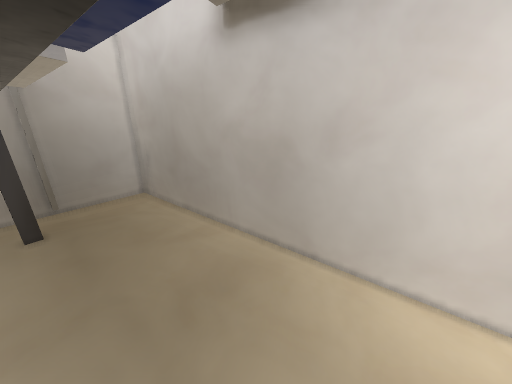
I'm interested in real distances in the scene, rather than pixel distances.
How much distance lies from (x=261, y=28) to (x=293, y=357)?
3.843 feet

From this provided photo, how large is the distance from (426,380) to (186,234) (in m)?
1.080

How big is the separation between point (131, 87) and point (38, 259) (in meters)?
1.264

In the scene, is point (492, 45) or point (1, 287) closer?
point (492, 45)

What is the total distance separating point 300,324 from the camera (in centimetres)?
60.9

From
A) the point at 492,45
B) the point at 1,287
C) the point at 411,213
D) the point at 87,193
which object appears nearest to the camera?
the point at 492,45

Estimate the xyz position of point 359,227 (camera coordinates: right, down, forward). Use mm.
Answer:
(419, 144, 755)

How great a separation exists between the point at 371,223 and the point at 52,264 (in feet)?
4.571

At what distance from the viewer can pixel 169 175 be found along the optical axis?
145.8 centimetres

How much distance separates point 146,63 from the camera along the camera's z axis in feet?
4.150

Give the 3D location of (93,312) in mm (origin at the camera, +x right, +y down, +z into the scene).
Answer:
(-552, 409, 633)

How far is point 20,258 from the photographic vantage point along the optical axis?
87.9 cm

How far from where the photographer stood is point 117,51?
1.416 m

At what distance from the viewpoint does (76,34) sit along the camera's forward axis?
322 mm

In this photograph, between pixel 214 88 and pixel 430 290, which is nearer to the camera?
pixel 430 290

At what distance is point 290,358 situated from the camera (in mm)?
518

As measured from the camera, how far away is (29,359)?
1.652 feet

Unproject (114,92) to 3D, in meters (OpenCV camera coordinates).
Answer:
(-1.100, -0.774, 1.450)

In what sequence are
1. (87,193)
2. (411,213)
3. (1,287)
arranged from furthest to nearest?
1. (87,193)
2. (1,287)
3. (411,213)

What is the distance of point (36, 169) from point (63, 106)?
0.446 metres

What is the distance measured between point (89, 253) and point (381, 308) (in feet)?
4.282

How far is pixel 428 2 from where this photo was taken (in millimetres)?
506

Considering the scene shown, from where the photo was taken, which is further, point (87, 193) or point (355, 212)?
point (87, 193)
